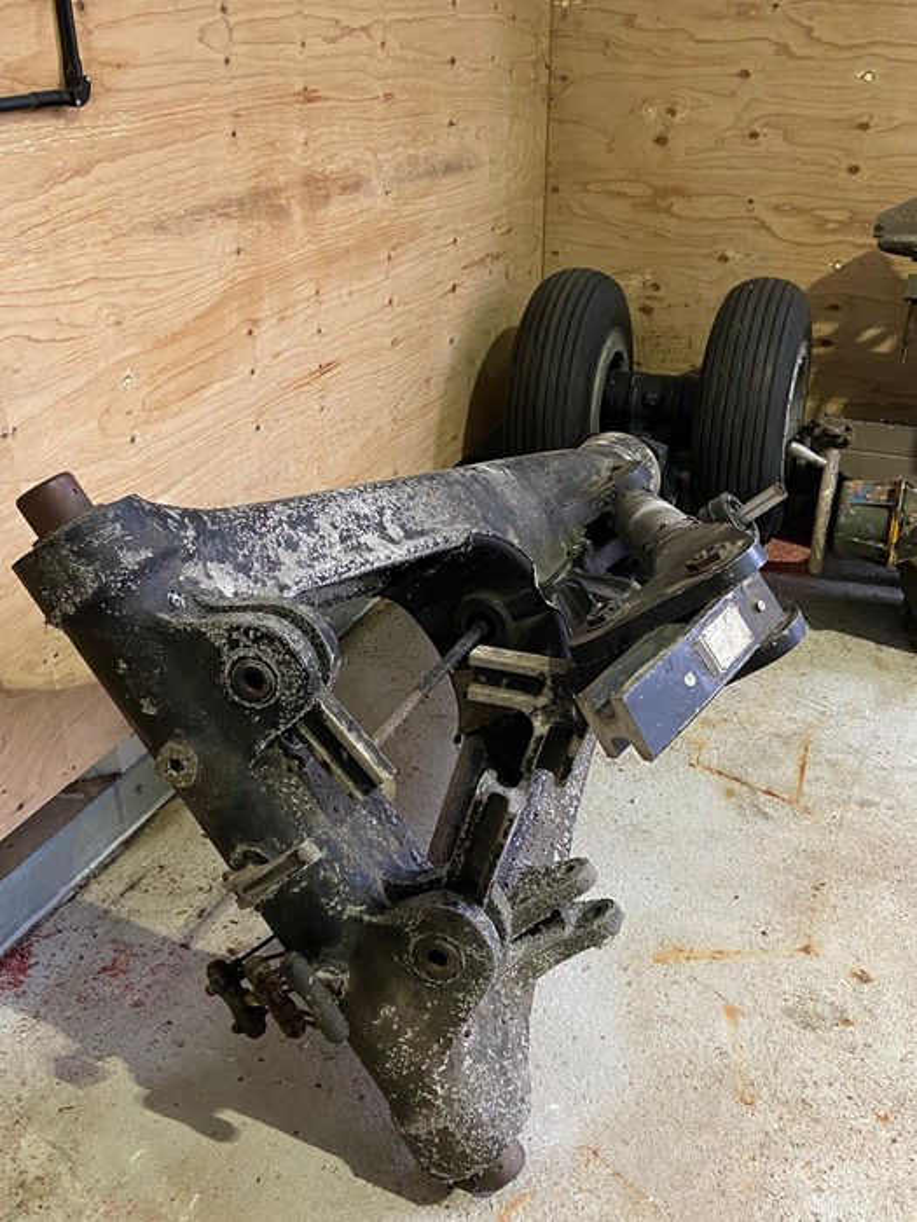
Based on the photo, the length of the black rubber tire near (750, 395) is estimated at 0.6 m.
Judging from the image, the data plate near (723, 641) is about 0.1 m long.
The breadth of the rusty fitting near (53, 503) is about 0.1 m.
The picture puts the metal shaft near (430, 681) at a depth of 2.8 m.
The black rubber tire near (750, 395) sits 4.0 m from the camera.
